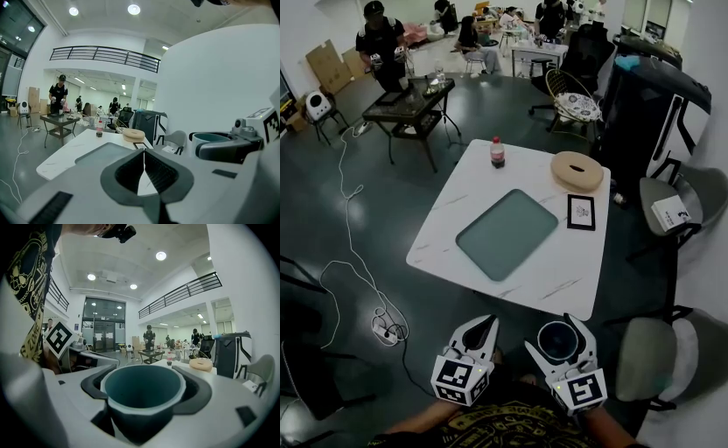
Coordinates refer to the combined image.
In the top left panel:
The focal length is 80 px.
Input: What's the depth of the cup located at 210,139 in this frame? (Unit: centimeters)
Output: Somewhere near 13.2 centimeters.
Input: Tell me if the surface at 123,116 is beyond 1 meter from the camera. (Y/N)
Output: Y
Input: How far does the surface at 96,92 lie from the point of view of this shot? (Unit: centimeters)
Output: That's 534.2 centimeters.
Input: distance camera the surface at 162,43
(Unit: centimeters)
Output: It's about 318.1 centimeters away.
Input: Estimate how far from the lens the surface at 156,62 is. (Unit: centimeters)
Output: 325.9 centimeters, roughly.
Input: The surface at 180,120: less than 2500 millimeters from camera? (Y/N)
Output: Y
